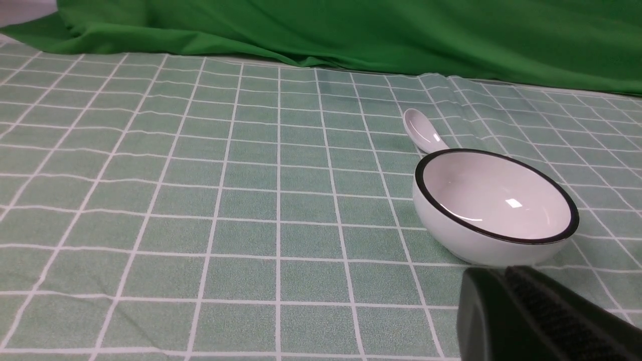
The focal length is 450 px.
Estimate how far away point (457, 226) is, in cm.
28.8
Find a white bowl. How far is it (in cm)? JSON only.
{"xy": [494, 205], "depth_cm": 35.6}
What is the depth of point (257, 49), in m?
0.586
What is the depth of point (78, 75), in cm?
50.3
